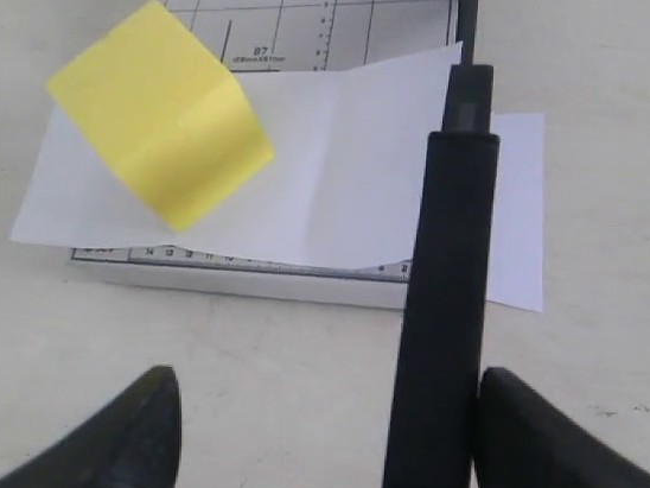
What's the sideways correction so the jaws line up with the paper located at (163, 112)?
To be in line with the paper located at (163, 112), the fingertips should slide 6.2cm to the left.

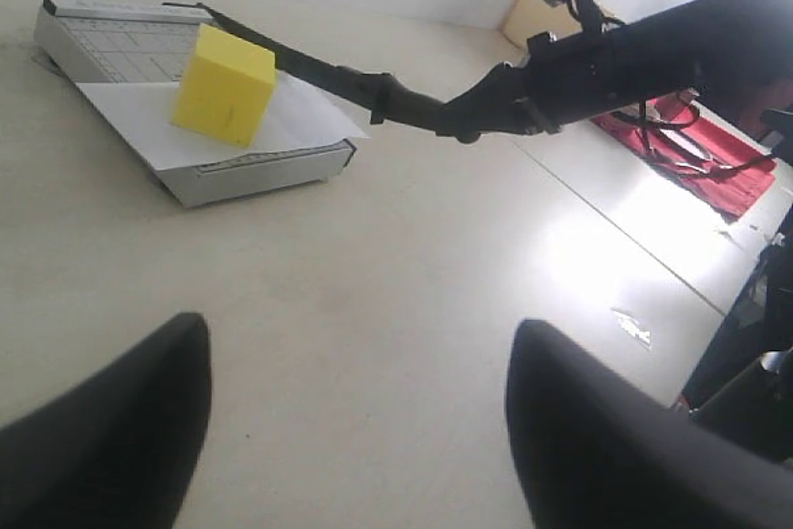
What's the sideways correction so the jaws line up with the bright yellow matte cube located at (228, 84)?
To be in line with the bright yellow matte cube located at (228, 84), the fingertips should slide 9.2cm to the left.

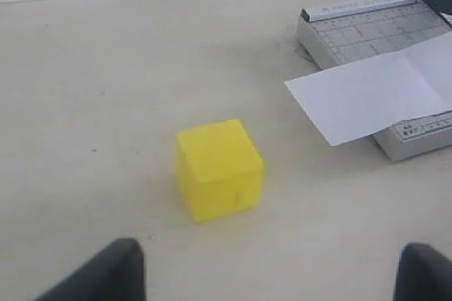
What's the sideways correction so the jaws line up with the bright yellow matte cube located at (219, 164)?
To be in line with the bright yellow matte cube located at (219, 164), the fingertips should slide 4.0cm to the left.

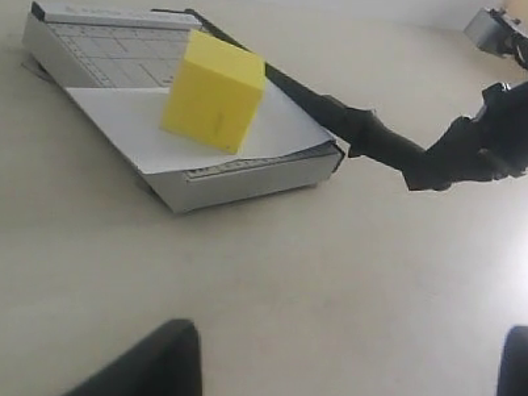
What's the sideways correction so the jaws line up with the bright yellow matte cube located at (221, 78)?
To be in line with the bright yellow matte cube located at (221, 78), the fingertips should slide 8.9cm to the left.

